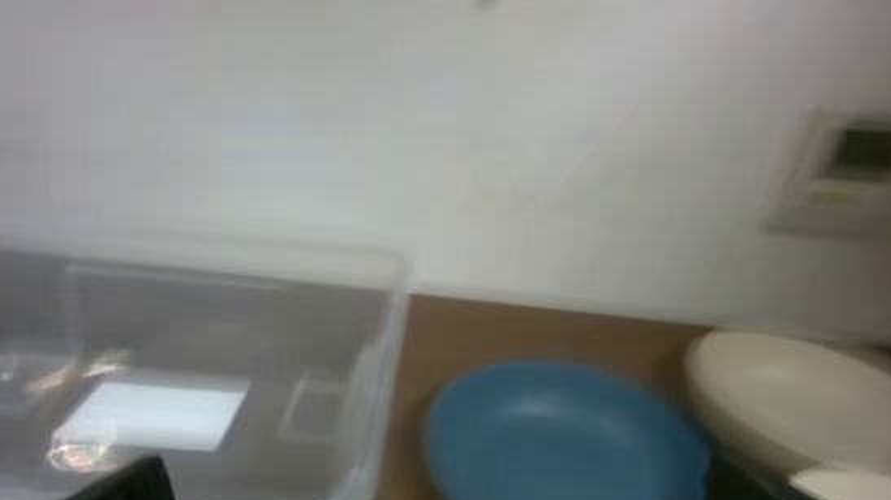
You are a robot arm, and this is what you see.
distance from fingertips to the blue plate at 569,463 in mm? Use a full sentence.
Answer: From the fingertips, the distance to the blue plate comes to 346 millimeters.
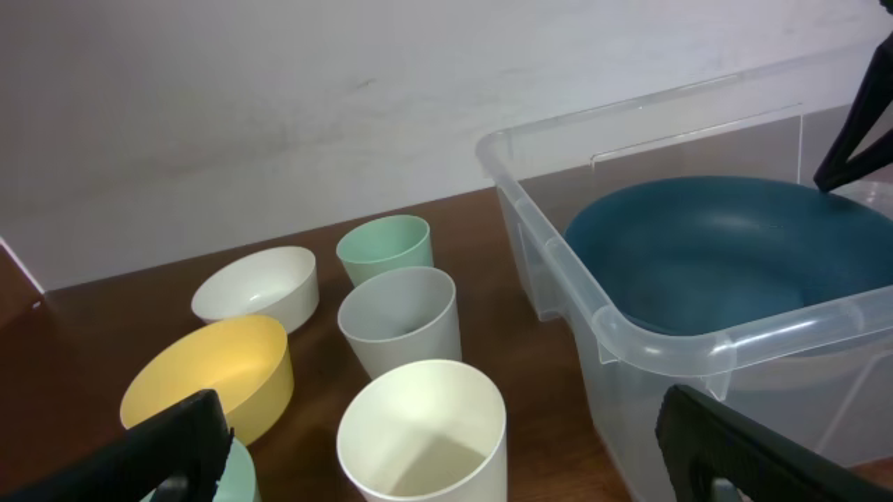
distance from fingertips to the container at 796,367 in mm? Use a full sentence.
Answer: From the fingertips, the distance to the container at 796,367 comes to 141 millimeters.
